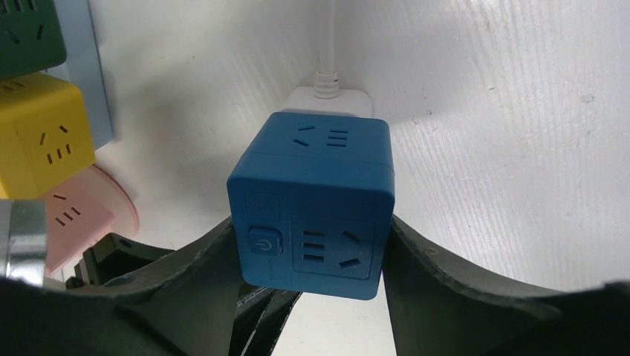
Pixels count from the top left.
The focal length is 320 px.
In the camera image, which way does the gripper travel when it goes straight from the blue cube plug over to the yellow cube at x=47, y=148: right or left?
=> left
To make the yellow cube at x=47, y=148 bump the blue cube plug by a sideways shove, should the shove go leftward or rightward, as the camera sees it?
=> rightward
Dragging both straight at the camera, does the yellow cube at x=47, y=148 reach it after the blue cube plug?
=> yes
